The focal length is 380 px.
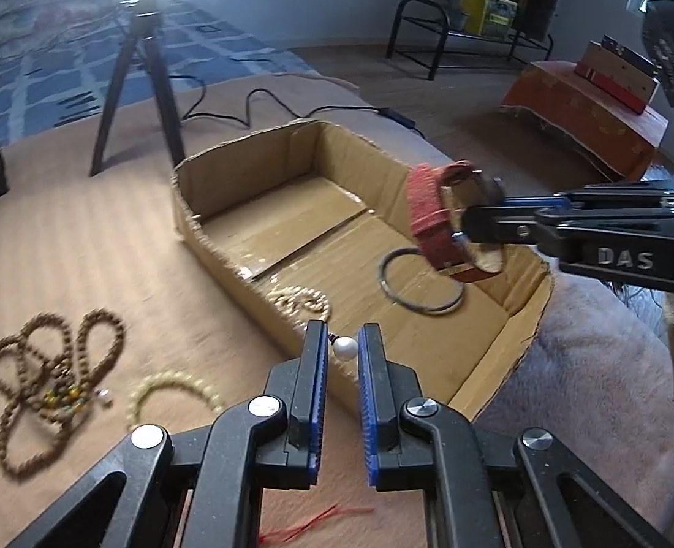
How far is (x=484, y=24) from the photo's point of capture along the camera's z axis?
166.9cm

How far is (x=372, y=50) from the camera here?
1.80m

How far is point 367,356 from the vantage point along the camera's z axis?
10.7 centimetres

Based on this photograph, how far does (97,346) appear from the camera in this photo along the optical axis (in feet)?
0.72

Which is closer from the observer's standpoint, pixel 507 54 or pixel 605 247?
pixel 605 247

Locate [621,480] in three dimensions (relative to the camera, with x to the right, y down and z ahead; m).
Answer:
(0.225, 0.174, 0.204)

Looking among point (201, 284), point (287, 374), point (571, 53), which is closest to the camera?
point (287, 374)

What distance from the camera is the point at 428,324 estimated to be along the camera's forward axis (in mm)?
275

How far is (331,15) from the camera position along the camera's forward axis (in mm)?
1628

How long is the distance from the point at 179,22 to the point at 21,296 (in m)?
0.96

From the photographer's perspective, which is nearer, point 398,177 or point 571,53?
point 398,177

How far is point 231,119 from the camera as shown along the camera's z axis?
0.44 meters

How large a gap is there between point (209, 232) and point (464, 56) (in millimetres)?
2505

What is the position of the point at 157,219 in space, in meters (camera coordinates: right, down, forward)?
(-0.161, -0.046, 0.309)

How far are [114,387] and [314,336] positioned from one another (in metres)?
0.18

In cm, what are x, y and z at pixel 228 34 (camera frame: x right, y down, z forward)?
(-26.8, -57.3, 75.5)

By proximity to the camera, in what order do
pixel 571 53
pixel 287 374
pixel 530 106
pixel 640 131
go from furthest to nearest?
pixel 571 53 > pixel 530 106 > pixel 640 131 > pixel 287 374

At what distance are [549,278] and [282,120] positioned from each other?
0.37m

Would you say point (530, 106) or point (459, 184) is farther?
point (530, 106)

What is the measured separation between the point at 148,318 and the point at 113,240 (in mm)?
92

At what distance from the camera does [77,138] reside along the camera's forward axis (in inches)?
14.46

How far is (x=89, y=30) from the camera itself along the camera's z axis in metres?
0.69

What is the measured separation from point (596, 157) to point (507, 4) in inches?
45.55
